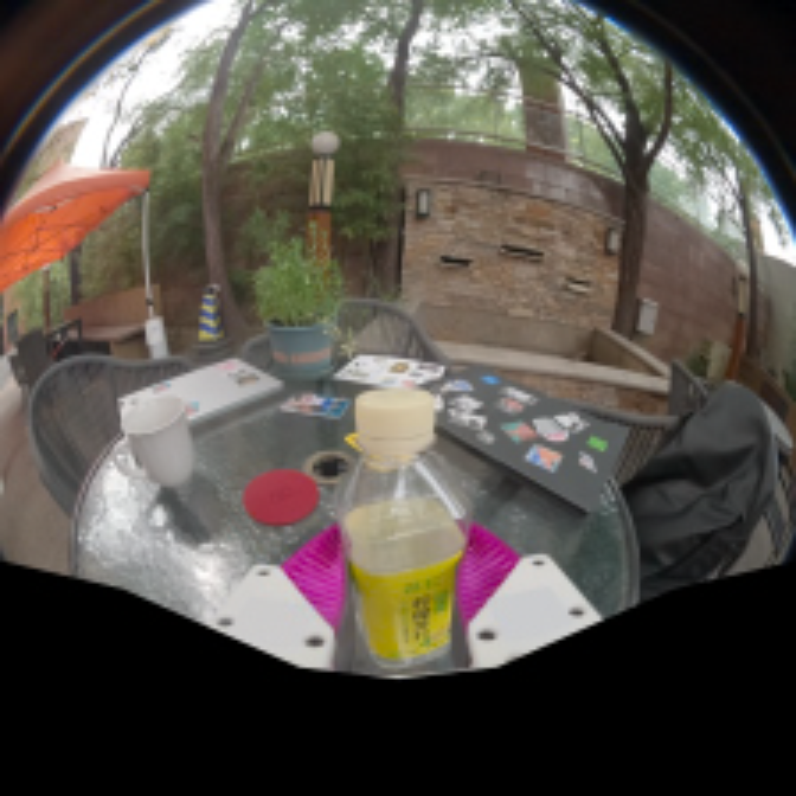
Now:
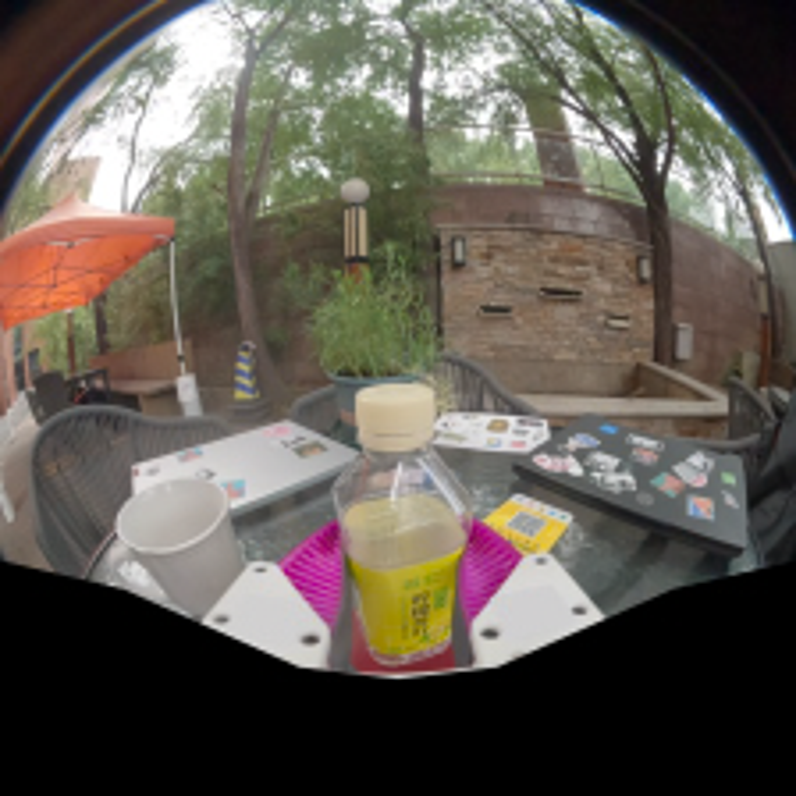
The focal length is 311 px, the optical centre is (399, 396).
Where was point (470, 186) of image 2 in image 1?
[445, 143]
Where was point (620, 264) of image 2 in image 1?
[587, 233]
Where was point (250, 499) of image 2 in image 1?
[202, 413]
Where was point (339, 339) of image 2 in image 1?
[271, 296]
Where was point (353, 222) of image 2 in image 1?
[320, 172]
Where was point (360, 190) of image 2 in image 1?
[330, 142]
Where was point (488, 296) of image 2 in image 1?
[449, 248]
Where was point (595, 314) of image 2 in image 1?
[555, 276]
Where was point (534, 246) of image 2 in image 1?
[501, 205]
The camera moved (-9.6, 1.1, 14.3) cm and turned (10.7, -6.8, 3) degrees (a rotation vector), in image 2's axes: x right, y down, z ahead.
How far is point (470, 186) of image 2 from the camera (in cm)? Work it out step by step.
Same point in image 1: (445, 143)
Lens distortion: too large to triangulate
Depth by eye ≈ 277.4 cm
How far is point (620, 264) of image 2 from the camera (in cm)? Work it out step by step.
Same point in image 1: (587, 233)
Lens distortion: too large to triangulate
Depth by eye ≈ 256.8 cm
